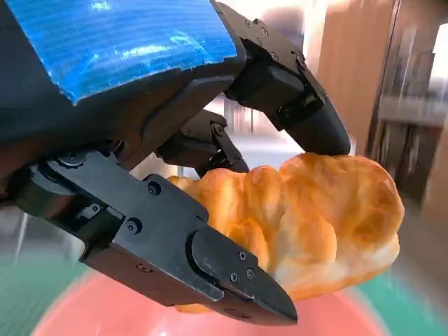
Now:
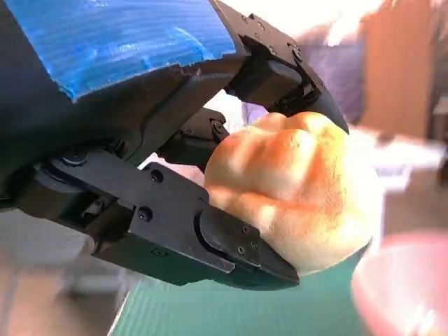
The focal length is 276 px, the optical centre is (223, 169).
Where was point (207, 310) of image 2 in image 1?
out of view
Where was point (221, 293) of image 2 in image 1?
[17, 295]
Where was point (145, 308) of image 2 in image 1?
out of view
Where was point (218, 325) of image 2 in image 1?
out of view
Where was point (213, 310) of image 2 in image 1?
out of view
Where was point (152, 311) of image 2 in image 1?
out of view
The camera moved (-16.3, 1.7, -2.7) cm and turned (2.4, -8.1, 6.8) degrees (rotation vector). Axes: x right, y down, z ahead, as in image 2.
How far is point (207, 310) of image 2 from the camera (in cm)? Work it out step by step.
Same point in image 1: out of view, so can't triangulate
Estimated depth ≈ 32.2 cm
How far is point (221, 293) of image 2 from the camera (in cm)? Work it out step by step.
Same point in image 1: (17, 295)
Lens distortion: small
Corrected for the turn = (17, 295) rotated by (-2.4, 8.1, -6.8) degrees = (84, 318)
Disparity in x = 84 − 221 = -137 px
Pixels from centre = 84 − 223 = -139 px
Depth = (focal length × move right − pixels from centre × move ahead) / disparity = (276 × (-16.3) − (-139) × (-2.7)) / (-137) = (-4498.8 − 375.3) / (-137) = -4874.1 / (-137) = 35.6 cm
